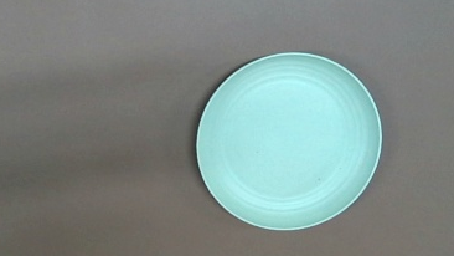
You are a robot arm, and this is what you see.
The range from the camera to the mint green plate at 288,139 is 23.5 inches.
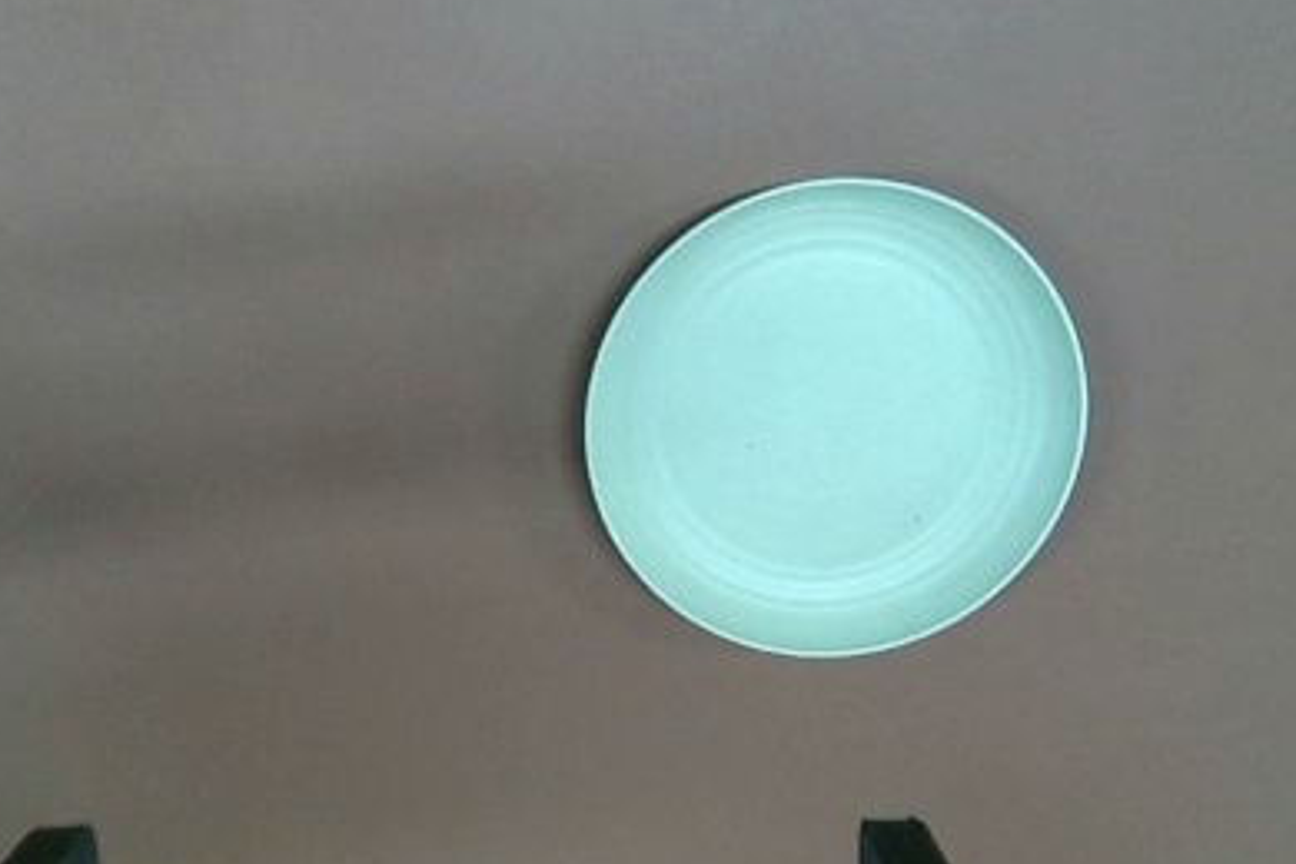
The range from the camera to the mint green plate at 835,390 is 23.1 inches.
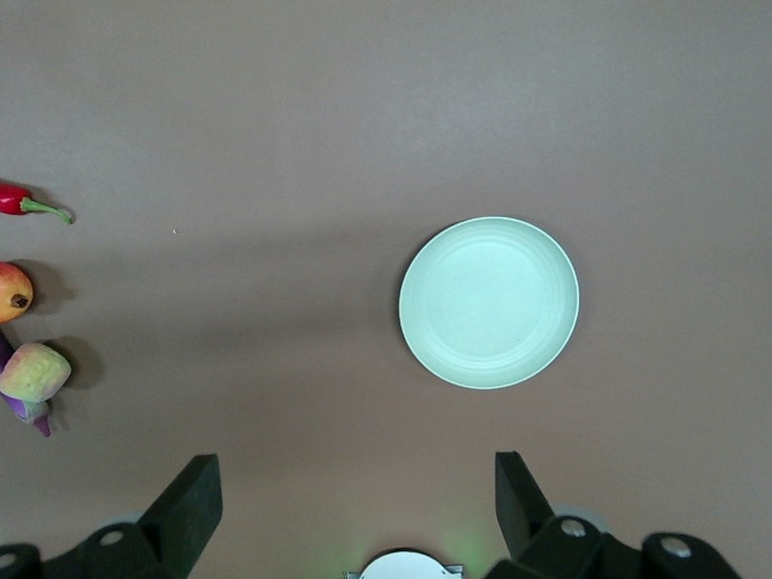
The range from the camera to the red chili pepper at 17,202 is 22.0 inches.
